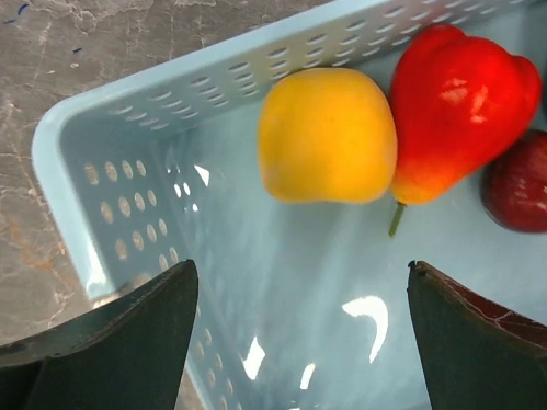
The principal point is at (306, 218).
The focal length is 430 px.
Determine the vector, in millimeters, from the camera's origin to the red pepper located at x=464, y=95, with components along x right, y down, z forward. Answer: [61, -47, 165]
